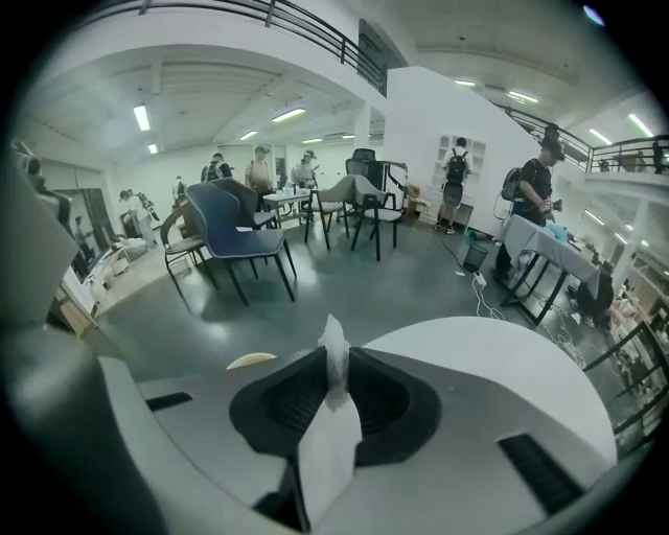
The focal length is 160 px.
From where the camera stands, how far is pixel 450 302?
1.23 m

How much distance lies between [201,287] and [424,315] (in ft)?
6.40

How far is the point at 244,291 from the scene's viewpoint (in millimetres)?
1232

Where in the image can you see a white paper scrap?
[326,456]

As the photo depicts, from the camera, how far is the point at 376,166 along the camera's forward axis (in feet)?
7.35

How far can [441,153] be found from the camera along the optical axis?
2.78 meters

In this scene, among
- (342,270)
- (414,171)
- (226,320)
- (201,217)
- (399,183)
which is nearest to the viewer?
(201,217)

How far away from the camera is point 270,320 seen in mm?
1012

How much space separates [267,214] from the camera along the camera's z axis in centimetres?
154.9

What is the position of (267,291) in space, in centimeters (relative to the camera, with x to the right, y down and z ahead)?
(-55.7, 16.1, 124.9)

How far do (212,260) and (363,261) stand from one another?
1.76 meters

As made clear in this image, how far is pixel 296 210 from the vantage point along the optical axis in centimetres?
291.9

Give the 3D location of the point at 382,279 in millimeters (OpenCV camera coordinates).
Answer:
(446, 75, 1457)

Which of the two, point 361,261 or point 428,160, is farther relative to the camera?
point 428,160

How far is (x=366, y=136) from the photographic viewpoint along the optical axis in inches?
118.34

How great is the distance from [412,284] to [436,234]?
1974 millimetres

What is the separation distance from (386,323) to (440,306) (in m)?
0.56

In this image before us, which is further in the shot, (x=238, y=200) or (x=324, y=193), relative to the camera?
(x=324, y=193)
